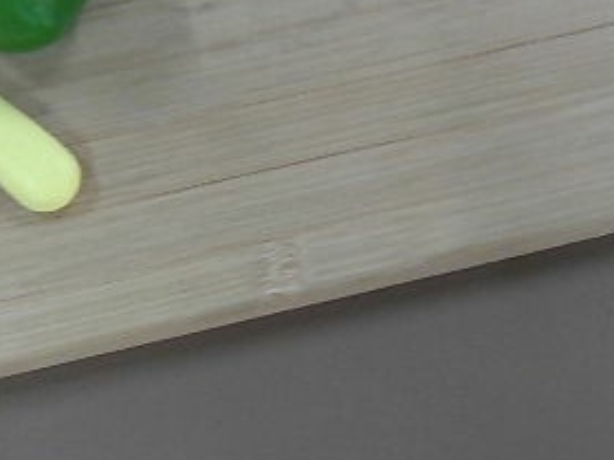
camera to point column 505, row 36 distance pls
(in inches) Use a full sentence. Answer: Relative to the camera, point column 505, row 36 sits at a depth of 13.2 in.
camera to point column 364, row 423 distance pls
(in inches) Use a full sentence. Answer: Relative to the camera, point column 364, row 423 sits at a depth of 12.4 in.
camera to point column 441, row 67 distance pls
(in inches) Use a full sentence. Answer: Relative to the camera, point column 441, row 67 sits at a depth of 13.1 in.
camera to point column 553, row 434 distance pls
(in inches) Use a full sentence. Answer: Relative to the camera, point column 553, row 434 sits at a depth of 12.3 in.
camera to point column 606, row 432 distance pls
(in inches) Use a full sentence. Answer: Relative to the camera, point column 606, row 432 sits at a depth of 12.3 in.
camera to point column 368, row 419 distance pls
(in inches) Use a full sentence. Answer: Relative to the camera, point column 368, row 419 sits at a depth of 12.4 in.
